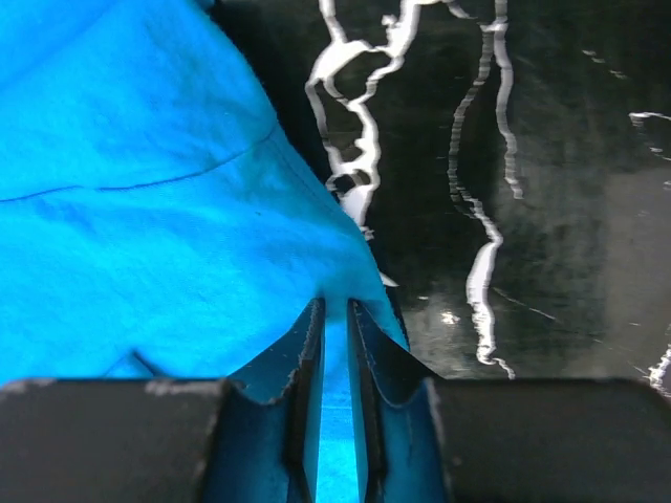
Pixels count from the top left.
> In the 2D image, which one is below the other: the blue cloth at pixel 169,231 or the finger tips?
the finger tips
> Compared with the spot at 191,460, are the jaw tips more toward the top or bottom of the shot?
top
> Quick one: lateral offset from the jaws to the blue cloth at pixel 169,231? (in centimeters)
5.8 centimeters to the left
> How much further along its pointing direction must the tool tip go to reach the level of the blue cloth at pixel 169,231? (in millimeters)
18 millimeters
